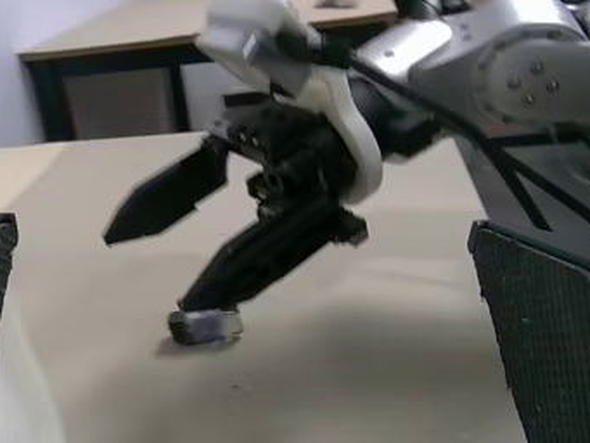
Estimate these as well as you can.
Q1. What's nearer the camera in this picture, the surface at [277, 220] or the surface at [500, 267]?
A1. surface at [500, 267]

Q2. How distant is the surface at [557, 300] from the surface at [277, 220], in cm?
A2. 22.6

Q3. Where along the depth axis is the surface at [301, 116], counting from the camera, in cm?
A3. 31.4

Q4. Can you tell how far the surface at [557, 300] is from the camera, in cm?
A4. 8.5

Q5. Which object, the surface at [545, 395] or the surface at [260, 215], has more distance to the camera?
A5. surface at [260, 215]

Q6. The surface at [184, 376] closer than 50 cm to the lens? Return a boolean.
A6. true

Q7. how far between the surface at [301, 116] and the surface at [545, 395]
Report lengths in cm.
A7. 23.7

